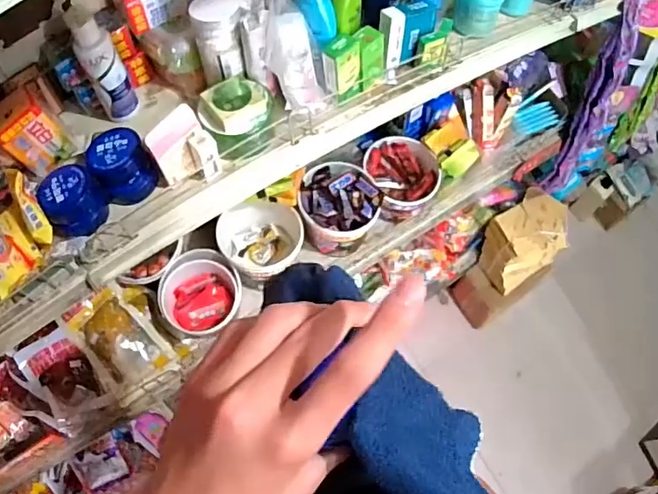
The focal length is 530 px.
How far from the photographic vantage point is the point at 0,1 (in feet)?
0.849

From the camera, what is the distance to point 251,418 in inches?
8.85

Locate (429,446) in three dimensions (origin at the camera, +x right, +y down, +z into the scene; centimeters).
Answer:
(5.5, 10.2, 26.2)

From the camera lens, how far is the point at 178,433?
0.252 metres

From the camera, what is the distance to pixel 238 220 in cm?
98.6

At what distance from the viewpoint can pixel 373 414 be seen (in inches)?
10.22

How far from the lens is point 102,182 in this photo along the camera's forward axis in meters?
0.583

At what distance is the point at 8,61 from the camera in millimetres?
597

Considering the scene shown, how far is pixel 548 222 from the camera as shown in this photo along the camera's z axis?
1.445 m

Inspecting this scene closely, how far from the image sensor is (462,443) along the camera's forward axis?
0.913 feet
